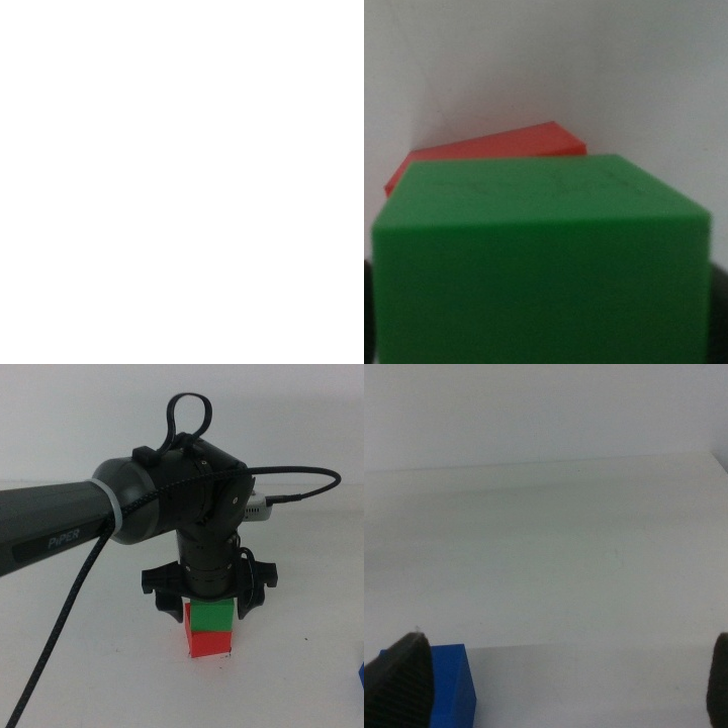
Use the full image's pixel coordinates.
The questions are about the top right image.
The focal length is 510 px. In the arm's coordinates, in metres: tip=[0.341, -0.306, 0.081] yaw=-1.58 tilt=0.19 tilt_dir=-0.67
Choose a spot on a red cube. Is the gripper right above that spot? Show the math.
Red cube: pixel (484, 146)
Where the gripper would land: (524, 294)
Gap right in the picture: about -0.004 m
Gap up in the picture: about 0.025 m
Picture right, in the arm's axes = (cos(yaw), sin(yaw)) = (cos(-1.58), sin(-1.58)) = (-0.009, -1.000)
Picture up, in the arm's axes = (-sin(yaw), cos(yaw)) = (1.000, -0.009)
Move = gap right * picture right + gap up * picture up = -0.004 * (-0.009, -1.000) + 0.025 * (1.000, -0.009) = (0.025, 0.004) m
Target = tip + move = (0.341, -0.306) + (0.025, 0.004) = (0.366, -0.302) m
Length of the move = sqrt(0.025^2 + 0.004^2) = 0.025 m
Lined up (within 0.02 m)? 0.025 >= 0.02, so no
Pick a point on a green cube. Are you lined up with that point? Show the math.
Green cube: pixel (541, 262)
Where the gripper would land: (524, 294)
Gap right in the picture: about 0.001 m
Gap up in the picture: about 0.018 m
Picture right, in the arm's axes = (cos(yaw), sin(yaw)) = (cos(-1.58), sin(-1.58)) = (-0.009, -1.000)
Picture up, in the arm's axes = (-sin(yaw), cos(yaw)) = (1.000, -0.009)
Move = gap right * picture right + gap up * picture up = 0.001 * (-0.009, -1.000) + 0.018 * (1.000, -0.009) = (0.018, -0.001) m
Target = tip + move = (0.341, -0.306) + (0.018, -0.001) = (0.359, -0.307) m
Length of the move = sqrt(0.018^2 + (-0.001)^2) = 0.018 m
Lined up (within 0.02 m)? 0.018 < 0.02, so yes
